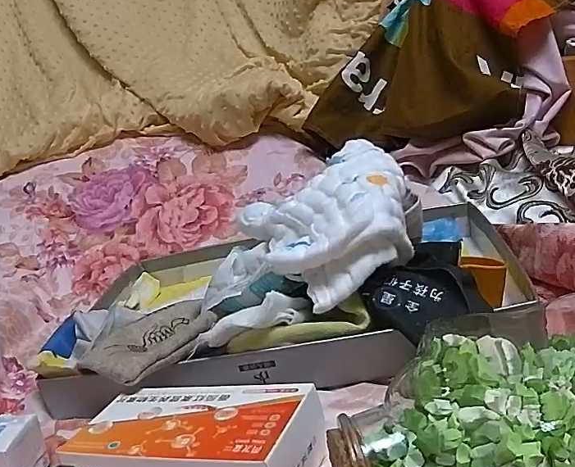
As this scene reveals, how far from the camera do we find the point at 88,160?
0.884 m

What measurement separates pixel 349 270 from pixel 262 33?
0.806 m

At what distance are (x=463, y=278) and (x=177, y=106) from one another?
63.4cm

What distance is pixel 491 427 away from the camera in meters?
0.244

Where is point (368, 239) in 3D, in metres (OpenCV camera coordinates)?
(0.048, 0.003, 0.362)

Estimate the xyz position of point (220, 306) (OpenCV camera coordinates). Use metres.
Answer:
(-0.047, 0.050, 0.418)

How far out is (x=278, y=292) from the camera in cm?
40.8

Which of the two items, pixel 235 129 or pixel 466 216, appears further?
pixel 235 129

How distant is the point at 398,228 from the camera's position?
371 millimetres

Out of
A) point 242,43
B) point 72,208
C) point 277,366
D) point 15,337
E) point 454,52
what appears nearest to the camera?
point 277,366

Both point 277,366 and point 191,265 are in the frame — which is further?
point 191,265

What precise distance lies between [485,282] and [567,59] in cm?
41.2

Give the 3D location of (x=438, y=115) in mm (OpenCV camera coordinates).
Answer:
(178, -145, 705)

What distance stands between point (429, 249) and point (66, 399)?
0.272 m

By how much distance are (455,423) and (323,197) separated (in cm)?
18.8

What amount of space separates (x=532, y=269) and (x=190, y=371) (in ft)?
0.901

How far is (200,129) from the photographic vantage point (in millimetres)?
884

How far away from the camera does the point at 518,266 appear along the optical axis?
0.413 metres

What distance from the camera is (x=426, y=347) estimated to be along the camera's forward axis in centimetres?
30.9

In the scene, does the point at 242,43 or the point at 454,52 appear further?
the point at 242,43

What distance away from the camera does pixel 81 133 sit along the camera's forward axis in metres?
0.901

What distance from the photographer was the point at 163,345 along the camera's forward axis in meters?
0.380

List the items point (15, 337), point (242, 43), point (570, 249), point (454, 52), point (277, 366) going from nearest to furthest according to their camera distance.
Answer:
point (277, 366)
point (570, 249)
point (15, 337)
point (454, 52)
point (242, 43)
